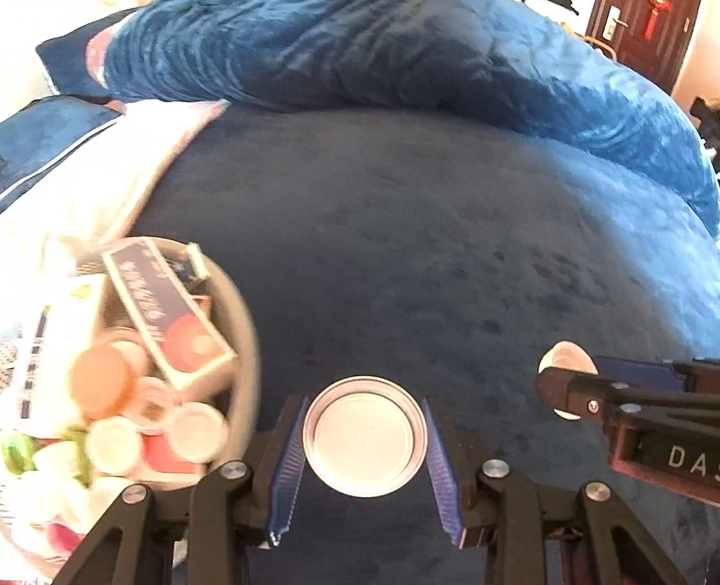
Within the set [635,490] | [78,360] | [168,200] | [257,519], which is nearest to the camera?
[257,519]

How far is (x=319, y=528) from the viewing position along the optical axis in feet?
0.603

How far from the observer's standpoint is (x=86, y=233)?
13.94 inches

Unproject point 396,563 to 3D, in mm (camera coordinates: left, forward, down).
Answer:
(-22, 170, 170)

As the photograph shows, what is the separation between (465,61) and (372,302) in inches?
19.42

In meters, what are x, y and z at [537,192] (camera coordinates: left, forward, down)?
(-0.266, 0.463, -0.155)

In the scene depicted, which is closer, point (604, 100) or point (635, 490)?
point (635, 490)

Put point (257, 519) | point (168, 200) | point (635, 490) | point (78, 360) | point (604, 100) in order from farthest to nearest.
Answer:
point (604, 100) → point (168, 200) → point (635, 490) → point (78, 360) → point (257, 519)

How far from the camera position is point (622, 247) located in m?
0.399

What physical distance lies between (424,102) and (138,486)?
0.697 m

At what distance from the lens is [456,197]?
430mm

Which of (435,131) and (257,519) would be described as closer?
(257,519)

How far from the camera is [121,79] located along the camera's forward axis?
544mm

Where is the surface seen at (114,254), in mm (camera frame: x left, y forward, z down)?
(171, 198, -29)

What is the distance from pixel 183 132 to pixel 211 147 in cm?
8.6

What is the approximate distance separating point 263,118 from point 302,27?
8.10 inches

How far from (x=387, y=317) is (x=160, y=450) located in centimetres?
20.8

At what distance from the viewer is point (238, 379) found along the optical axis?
173 millimetres

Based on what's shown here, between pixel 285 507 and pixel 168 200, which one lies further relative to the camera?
pixel 168 200

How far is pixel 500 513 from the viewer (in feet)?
0.200

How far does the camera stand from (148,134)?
0.558 m

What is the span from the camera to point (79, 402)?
124 mm

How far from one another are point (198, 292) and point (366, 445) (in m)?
0.163
